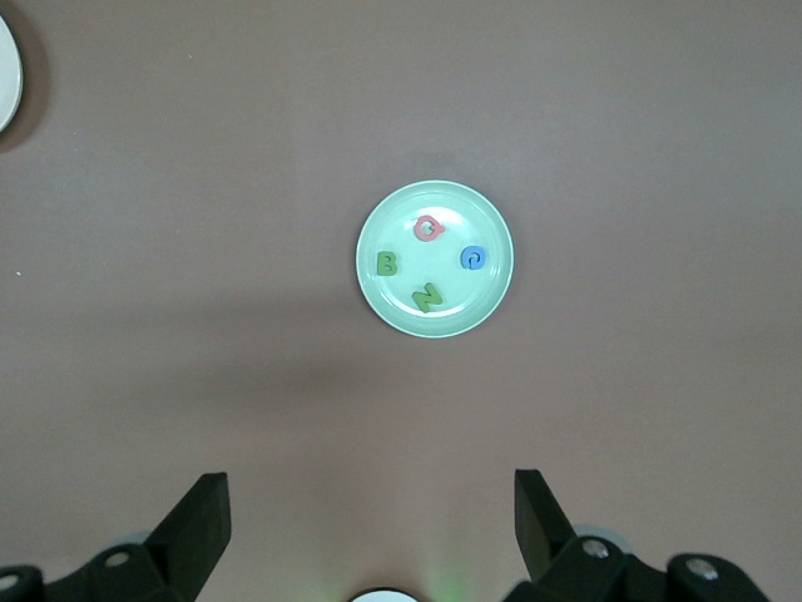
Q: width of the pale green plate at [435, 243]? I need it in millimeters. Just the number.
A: 197
